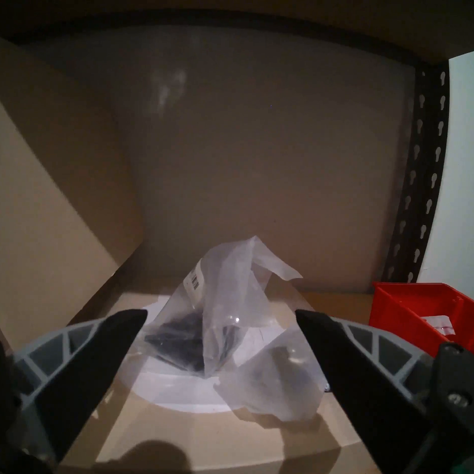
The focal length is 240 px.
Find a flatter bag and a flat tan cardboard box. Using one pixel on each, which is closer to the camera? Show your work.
Flatter bag: at (271, 384), depth ~ 12.9 cm
Flat tan cardboard box: at (181, 444), depth ~ 10.4 cm
Compare the depths: 10.4 < 12.9
Closer: flat tan cardboard box
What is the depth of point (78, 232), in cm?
15.8
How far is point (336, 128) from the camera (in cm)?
32.1
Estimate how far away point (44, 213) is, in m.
0.13
